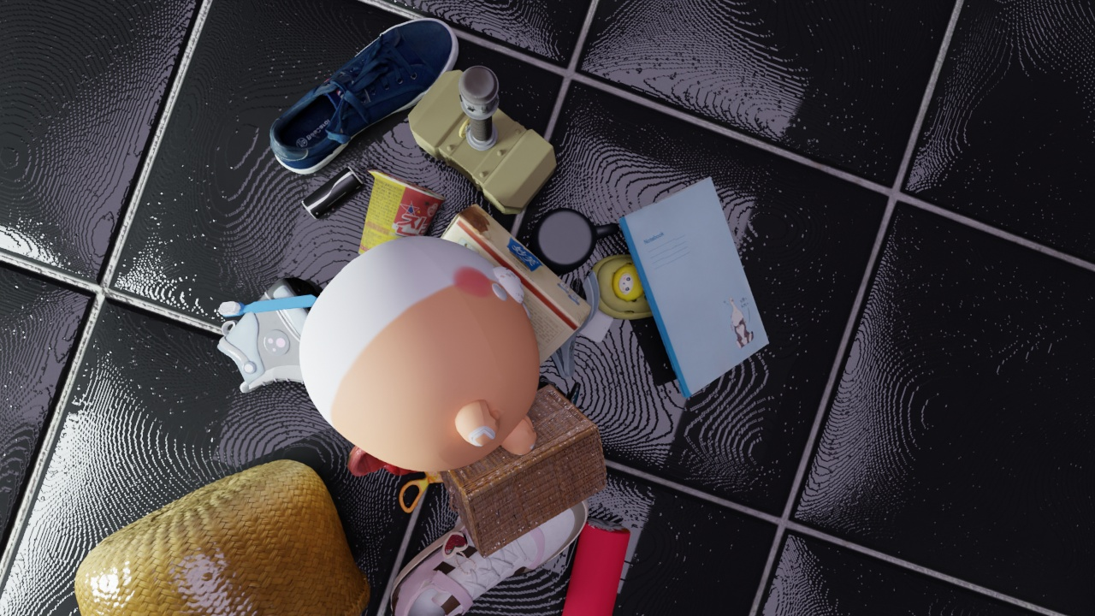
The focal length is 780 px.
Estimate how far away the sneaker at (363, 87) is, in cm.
102.8
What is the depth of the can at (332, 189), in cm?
106.9
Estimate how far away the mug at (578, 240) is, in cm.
105.8
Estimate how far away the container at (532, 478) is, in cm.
98.9
